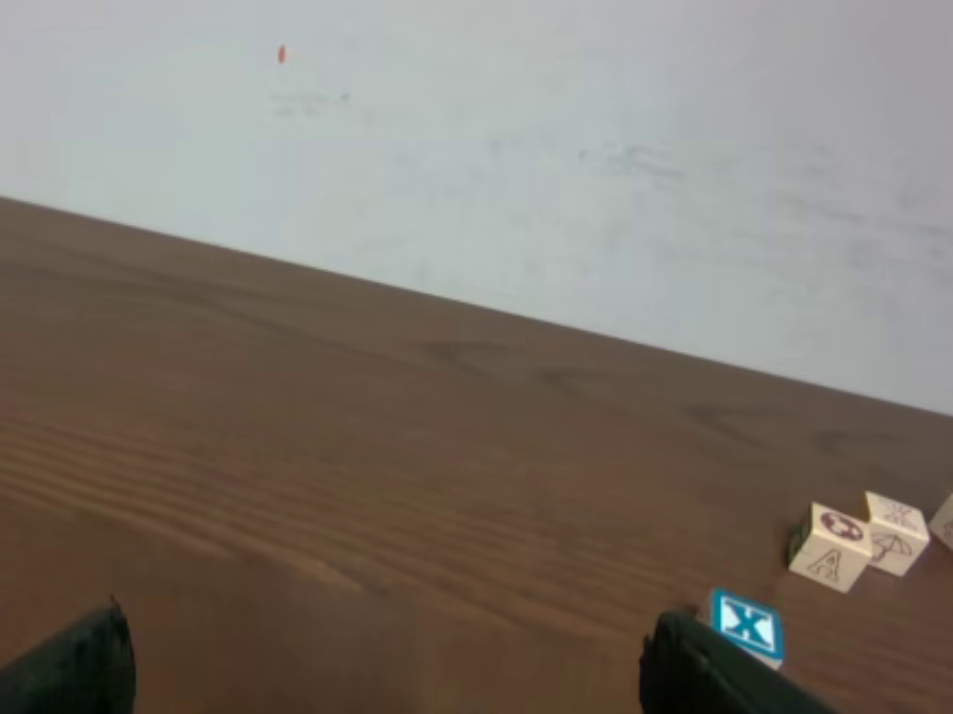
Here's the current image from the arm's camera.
Would packing the blue-faced cube at 739,616 away shrink the tally of items left of the gripper in the camera's view?
A. yes B. no
B
To extend this photo's scene beyond the block at 831,546, continuing away from the gripper, should I add canvas on the right or left edge?
A. left B. right
B
If a wipe transition reveals the image starting from the right edge, is the gripper revealed after or before the block at 831,546?
A. after B. before
A
For a narrow frame that holds only half the photo, right or left, which half should go in so the blue-faced cube at 739,616 is included?
A. left B. right
B
